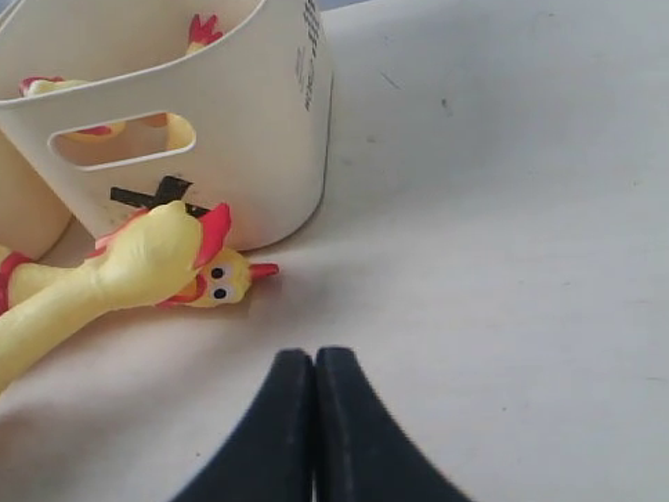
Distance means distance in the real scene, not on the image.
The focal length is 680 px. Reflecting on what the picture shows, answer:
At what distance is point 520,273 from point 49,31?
0.336m

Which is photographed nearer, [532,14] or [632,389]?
[632,389]

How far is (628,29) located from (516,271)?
0.228 meters

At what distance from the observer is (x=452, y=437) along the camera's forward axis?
307 millimetres

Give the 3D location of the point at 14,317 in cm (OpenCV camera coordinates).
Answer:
(-15.8, 3.3, 33.6)

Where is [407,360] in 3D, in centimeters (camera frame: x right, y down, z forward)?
(3.6, 5.4, 34.0)

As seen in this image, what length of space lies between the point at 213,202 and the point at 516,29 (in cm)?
28.1

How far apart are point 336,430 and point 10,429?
13.72 inches

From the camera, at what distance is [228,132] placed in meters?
0.347

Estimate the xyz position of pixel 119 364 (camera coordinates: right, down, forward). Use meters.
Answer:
(-0.122, 0.064, 0.389)

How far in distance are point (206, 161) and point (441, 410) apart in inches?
6.78

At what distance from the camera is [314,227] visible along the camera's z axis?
424 mm

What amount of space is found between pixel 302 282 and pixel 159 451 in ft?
0.386

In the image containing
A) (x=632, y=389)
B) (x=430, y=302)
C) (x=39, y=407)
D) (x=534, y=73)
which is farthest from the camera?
(x=534, y=73)

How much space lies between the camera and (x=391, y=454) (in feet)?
0.273

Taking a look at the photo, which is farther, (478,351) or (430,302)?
(430,302)

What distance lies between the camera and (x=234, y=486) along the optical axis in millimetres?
76

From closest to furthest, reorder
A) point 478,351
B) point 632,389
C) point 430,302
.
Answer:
point 632,389, point 478,351, point 430,302

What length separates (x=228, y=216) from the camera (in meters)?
0.357

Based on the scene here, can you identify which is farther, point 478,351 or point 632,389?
point 478,351

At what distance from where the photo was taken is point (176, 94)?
1.057ft

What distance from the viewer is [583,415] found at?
11.72 inches

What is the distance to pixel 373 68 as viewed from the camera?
53.3cm
